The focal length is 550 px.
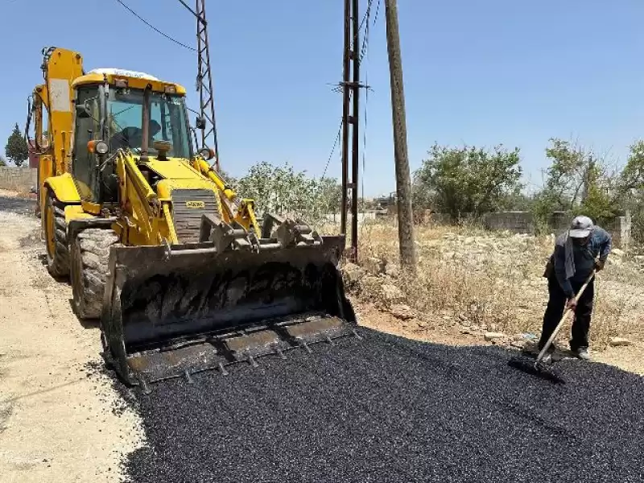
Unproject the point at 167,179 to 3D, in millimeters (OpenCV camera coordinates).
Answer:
(-1614, -653, 5789)

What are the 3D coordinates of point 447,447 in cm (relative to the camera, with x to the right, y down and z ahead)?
(81, 133, 356)

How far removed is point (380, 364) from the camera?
194 inches

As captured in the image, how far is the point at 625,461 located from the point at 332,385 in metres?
2.09

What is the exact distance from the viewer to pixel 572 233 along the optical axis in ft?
17.6

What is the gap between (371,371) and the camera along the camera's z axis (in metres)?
4.77

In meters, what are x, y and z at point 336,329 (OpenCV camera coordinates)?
(0.15, 0.89, 5.59)

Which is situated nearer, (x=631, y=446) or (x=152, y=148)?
(x=631, y=446)

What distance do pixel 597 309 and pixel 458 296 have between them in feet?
5.75

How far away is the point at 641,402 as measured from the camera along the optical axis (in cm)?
449

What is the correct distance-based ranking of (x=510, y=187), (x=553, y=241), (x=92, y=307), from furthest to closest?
(x=510, y=187)
(x=553, y=241)
(x=92, y=307)

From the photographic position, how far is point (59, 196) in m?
6.86

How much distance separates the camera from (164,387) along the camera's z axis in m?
4.32

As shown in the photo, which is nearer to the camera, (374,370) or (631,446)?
(631,446)

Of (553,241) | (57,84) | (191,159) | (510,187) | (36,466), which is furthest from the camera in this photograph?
(510,187)

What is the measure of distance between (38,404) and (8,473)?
3.23 feet

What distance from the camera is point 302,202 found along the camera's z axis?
12.8 m

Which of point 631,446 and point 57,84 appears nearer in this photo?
point 631,446

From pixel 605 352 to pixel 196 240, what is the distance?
4.53 metres

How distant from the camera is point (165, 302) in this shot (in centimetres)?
497

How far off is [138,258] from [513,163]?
17.6 metres

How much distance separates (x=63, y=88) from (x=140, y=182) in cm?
354

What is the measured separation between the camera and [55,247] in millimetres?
7102
